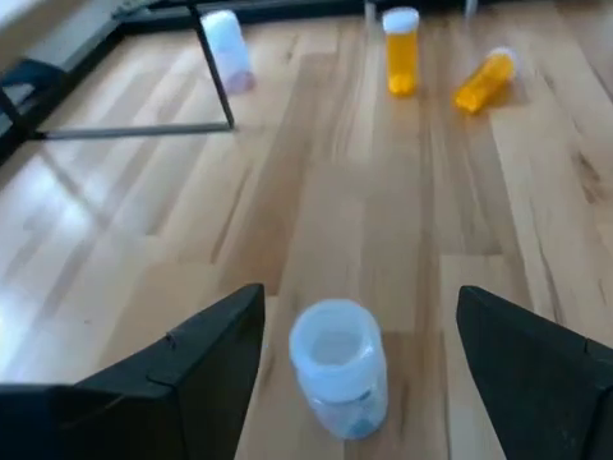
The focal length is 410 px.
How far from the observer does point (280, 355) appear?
0.692 feet

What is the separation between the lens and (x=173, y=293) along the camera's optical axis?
25.1 centimetres

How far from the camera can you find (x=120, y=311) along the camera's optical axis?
249 mm

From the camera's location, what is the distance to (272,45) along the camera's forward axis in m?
0.461

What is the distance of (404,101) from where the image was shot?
0.342m

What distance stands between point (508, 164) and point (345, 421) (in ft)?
0.662

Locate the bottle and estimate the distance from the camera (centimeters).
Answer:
(336, 364), 14.7 centimeters

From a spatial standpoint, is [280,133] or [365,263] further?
[280,133]

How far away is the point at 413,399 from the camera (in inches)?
7.25

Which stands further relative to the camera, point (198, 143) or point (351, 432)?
point (198, 143)

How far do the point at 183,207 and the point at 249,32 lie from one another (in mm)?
292

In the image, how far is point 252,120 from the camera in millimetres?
364

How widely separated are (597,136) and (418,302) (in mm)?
187

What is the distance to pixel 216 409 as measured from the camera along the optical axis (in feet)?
0.236

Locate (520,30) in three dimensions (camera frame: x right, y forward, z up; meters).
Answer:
(0.211, 0.394, 0.198)

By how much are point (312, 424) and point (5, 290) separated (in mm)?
222

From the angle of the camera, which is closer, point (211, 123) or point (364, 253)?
point (364, 253)

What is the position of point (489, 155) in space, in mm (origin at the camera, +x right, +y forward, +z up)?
(128, 280, 52)
